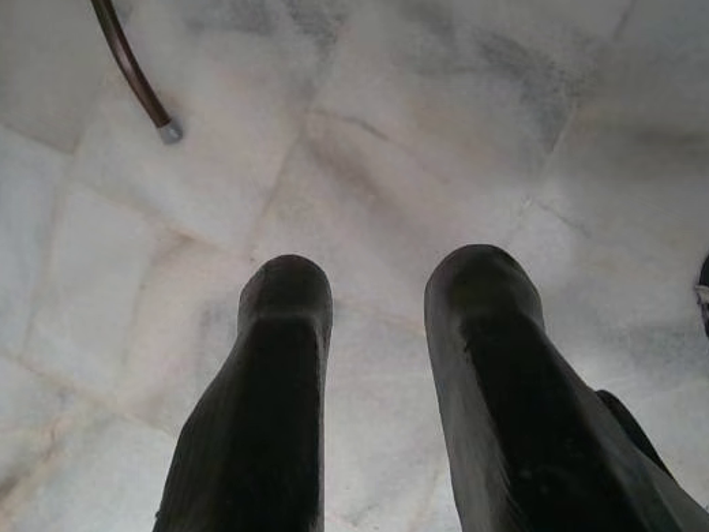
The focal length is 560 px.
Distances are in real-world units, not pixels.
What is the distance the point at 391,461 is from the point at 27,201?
1.805ft

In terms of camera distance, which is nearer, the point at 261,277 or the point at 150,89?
the point at 261,277

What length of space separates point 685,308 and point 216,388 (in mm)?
612

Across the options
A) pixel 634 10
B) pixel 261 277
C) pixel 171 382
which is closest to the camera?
pixel 261 277

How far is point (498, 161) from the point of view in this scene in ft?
1.967

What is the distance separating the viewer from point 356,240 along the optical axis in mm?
628

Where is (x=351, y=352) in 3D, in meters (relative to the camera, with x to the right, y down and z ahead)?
(-0.004, 0.097, 0.634)

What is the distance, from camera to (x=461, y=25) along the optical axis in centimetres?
60.4

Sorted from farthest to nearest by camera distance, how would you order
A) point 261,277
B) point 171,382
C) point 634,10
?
1. point 171,382
2. point 634,10
3. point 261,277

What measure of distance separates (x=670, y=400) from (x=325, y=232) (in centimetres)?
39.8

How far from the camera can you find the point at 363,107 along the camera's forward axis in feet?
2.044

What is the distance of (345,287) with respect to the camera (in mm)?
631

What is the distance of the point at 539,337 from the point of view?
7.6cm

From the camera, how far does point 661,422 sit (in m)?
0.588

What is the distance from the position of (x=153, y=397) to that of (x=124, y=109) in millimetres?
351

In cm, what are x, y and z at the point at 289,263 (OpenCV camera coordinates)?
(-1.3, 0.0, 11.0)

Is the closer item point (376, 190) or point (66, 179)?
point (376, 190)

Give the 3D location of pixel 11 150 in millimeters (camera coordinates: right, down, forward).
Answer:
(-439, -148, 709)

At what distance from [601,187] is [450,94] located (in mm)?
184

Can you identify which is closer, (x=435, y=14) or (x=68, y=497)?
(x=435, y=14)

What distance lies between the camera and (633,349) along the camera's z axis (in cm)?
58.8

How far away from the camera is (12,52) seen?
712mm

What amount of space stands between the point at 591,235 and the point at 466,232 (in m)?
0.125
